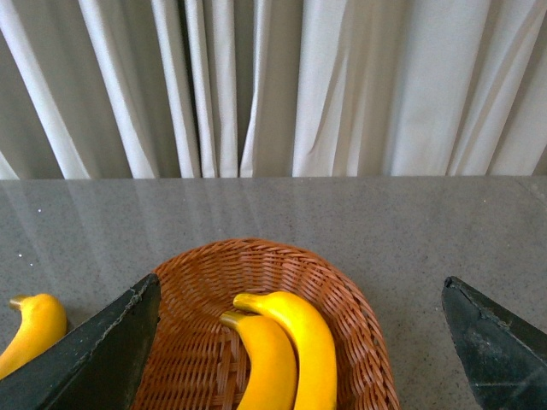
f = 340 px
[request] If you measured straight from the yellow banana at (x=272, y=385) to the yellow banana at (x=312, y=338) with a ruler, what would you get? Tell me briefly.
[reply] I'd say 5.3 centimetres.
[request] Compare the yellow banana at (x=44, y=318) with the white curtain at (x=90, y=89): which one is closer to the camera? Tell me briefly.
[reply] The yellow banana, by the look of it.
